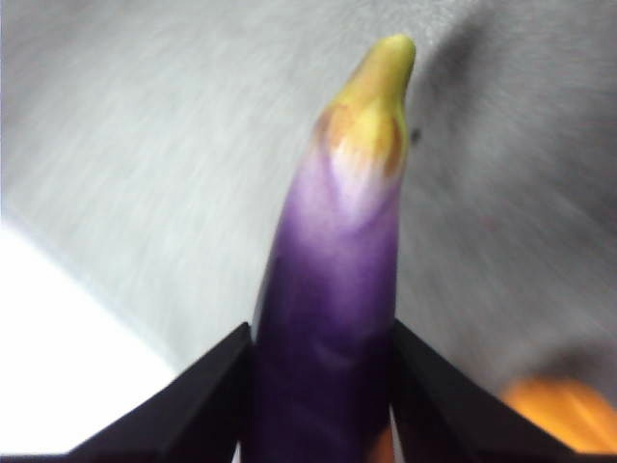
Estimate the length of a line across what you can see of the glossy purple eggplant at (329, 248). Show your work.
True span ≈ 2.7 cm
Edges: (273, 246), (396, 252)
Span in the image = sqrt((396 - 273)^2 + (252 - 246)^2) = 123 px
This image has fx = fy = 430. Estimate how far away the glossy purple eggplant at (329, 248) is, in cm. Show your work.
Depth = focal length * true span / span in the image = 430 * 2.7 / 123 = 9.4 cm
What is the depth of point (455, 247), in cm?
16.3
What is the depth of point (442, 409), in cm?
7.6
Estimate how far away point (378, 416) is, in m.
0.093
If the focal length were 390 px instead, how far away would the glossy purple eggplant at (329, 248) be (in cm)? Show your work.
Depth = focal length * true span / span in the image = 390 * 2.7 / 123 = 8.6 cm
